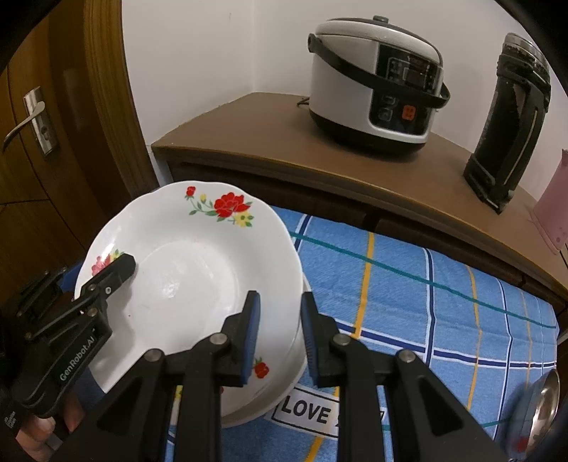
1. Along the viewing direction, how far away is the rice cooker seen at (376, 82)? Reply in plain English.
From the viewpoint of this photo, the rice cooker seen at (376, 82) is 0.186 meters away.
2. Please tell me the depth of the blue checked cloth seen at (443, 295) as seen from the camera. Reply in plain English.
From the lens, the blue checked cloth seen at (443, 295) is about 0.185 meters away.
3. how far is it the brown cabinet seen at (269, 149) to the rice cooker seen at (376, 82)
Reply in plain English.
The segment joining the brown cabinet seen at (269, 149) and the rice cooker seen at (376, 82) has a length of 0.170 meters.
